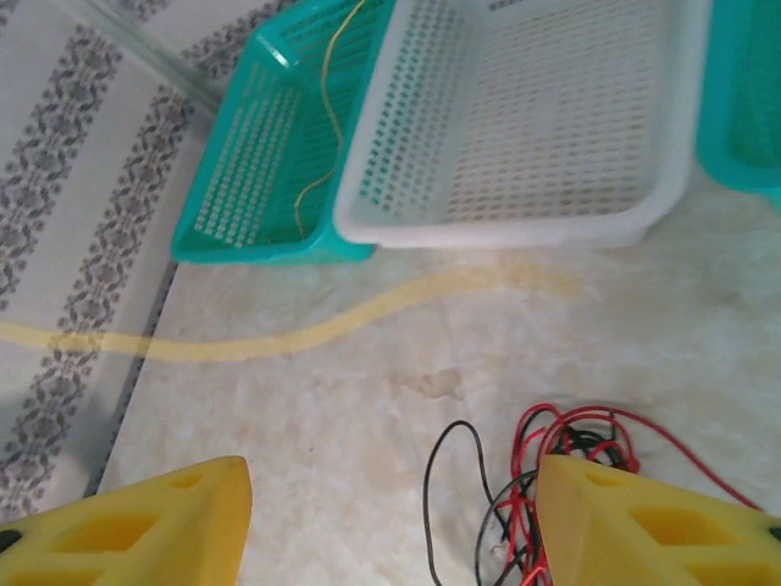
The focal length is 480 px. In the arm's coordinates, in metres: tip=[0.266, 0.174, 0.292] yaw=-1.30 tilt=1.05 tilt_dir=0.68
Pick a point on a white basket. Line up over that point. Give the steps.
White basket: at (525, 122)
Spot straight below the gripper: (647, 516)
Offset right in the image ≈ -0.026 m
Offset up in the image ≈ 0.341 m
Image right, in the arm's axes = (cos(yaw), sin(yaw)) = (cos(-1.30), sin(-1.30)) = (0.267, -0.964)
Image up, in the arm's axes = (-sin(yaw), cos(yaw)) = (0.964, 0.267)
Move = offset right · image right + offset up · image up = -0.026 · (0.267, -0.964) + 0.341 · (0.964, 0.267) = (0.322, 0.116) m
New position = tip + move = (0.266, 0.174) + (0.322, 0.116) = (0.588, 0.290) m
Distance to move = √(0.322² + 0.116²) = 0.342 m
Already lined up (within 0.02 m)? 0.342 ≥ 0.02, so no
